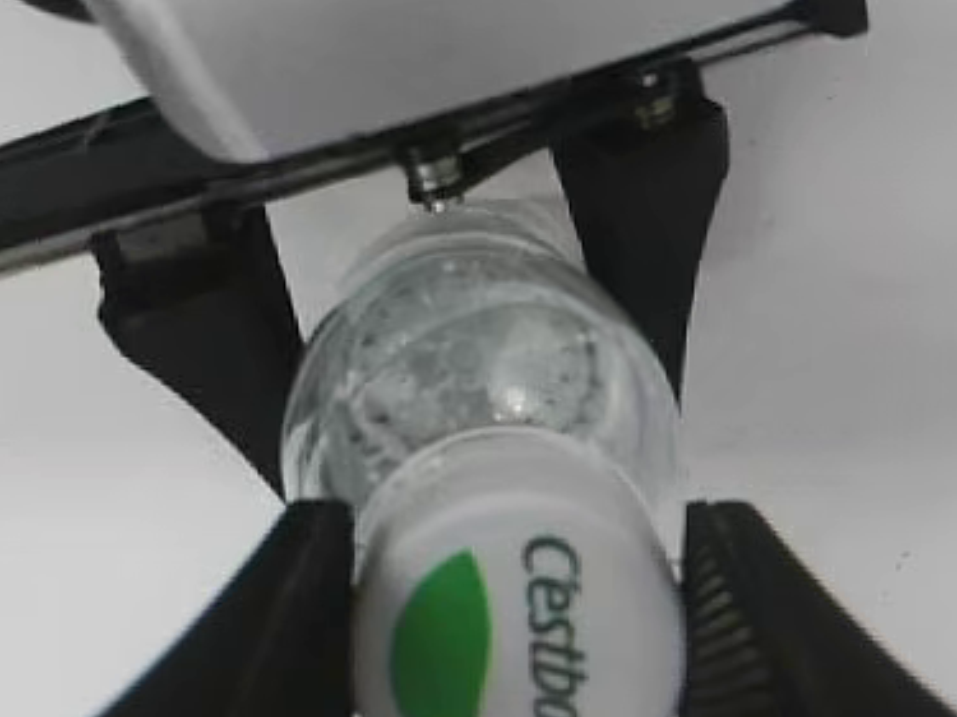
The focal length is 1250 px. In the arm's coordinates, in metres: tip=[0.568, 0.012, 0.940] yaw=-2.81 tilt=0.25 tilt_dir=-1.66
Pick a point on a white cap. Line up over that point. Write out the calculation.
White cap: pixel (516, 651)
Spot straight below the gripper: (522, 598)
Offset right in the picture ~ -0.001 m
Offset up in the picture ~ 0.000 m
Picture right, in the arm's axes = (cos(yaw), sin(yaw)) = (cos(-2.81), sin(-2.81)) = (-0.946, -0.326)
Picture up, in the arm's axes = (-sin(yaw), cos(yaw)) = (0.326, -0.946)
Move = offset right * picture right + offset up * picture up = -0.001 * (-0.946, -0.326) + 0.000 * (0.326, -0.946) = (0.001, 0.000) m
Target = tip + move = (0.568, 0.012) + (0.001, 0.000) = (0.569, 0.012) m
Distance to move = sqrt(0.001**2 + 0.000**2) = 0.001 m
Lined up already (within 0.02 m)? 0.001 < 0.02, so yes
